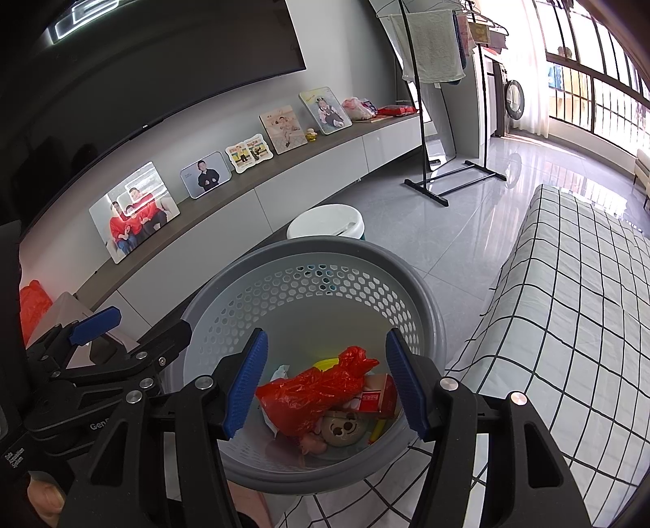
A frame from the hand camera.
[INFO] depth reading for the crumpled red plastic bag at (x=317, y=386): 11.1 inches
[INFO] viewer distance to the spot at pixel (x=387, y=258): 9.5 inches
[INFO] more distant: the bear-face toy or the spot at pixel (x=356, y=63): The spot at pixel (x=356, y=63)
[INFO] round grey perforated basket position in the image: (x=313, y=252)
[INFO] distance from camera to the spot at pixel (x=211, y=165): 30.5 inches
